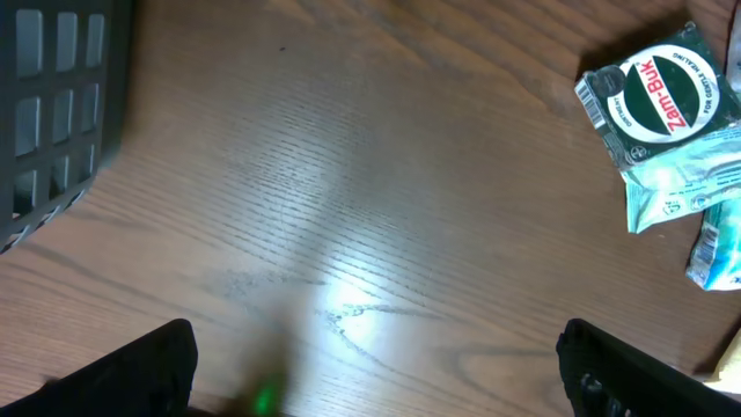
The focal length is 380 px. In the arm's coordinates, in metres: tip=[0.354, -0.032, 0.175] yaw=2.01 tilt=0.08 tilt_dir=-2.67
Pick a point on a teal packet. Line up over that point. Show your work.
Teal packet: pixel (713, 270)
Going straight down, the gripper lands at: (372, 162)
Gap right in the image ≈ 0.243 m
Gap up in the image ≈ -0.069 m
Image right, in the arm's axes = (cos(yaw), sin(yaw)) = (cos(2.01), sin(2.01)) = (-0.425, 0.905)
Image up, in the arm's axes = (-sin(yaw), cos(yaw)) = (-0.905, -0.425)
Move = gap right × image right + gap up × image up = 0.243 × (-0.425, 0.905) + (-0.069) × (-0.905, -0.425) = (-0.041, 0.249) m
New position = tip + move = (0.354, -0.032) + (-0.041, 0.249) = (0.313, 0.217) m
Distance to move = √((-0.041)² + 0.249²) = 0.252 m
Lined up to begin with (within 0.02 m)? 0.252 ≥ 0.02, so no
